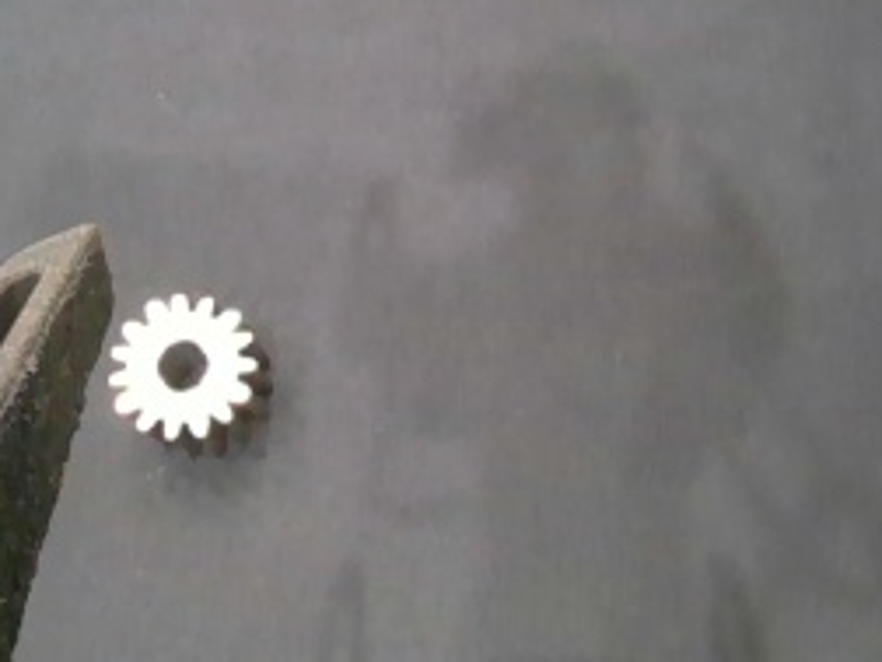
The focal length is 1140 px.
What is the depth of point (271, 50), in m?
0.377
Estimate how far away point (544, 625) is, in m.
0.323
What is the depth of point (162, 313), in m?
0.327
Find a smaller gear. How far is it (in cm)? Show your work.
Location: (190, 380)
Edge pixels: (161, 440), (216, 312)
Apparent size = √((216 − 161)² + (440 − 312)²) = 139 px
Actual size ≈ 3.9 cm
Distance = focal length × actual size ÷ apparent size = 1140 × 3.9 ÷ 139 = 32.0 cm
